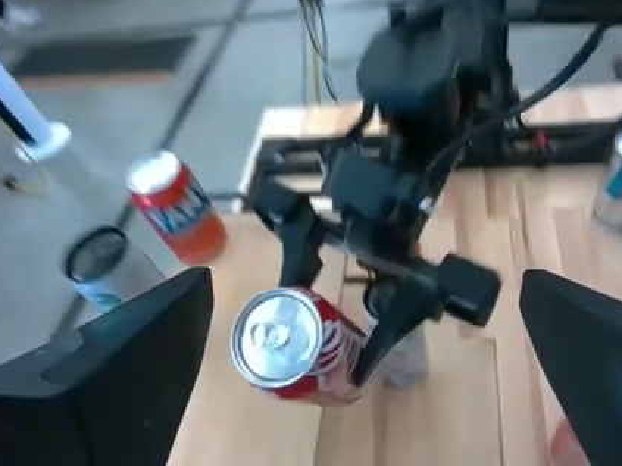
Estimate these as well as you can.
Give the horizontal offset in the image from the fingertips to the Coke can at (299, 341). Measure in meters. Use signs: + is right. -0.024
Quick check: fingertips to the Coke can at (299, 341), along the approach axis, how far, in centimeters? 11.6
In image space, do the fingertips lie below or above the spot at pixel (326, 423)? above
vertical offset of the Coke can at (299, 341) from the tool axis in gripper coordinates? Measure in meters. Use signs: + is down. 0.099
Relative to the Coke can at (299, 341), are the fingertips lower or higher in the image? higher
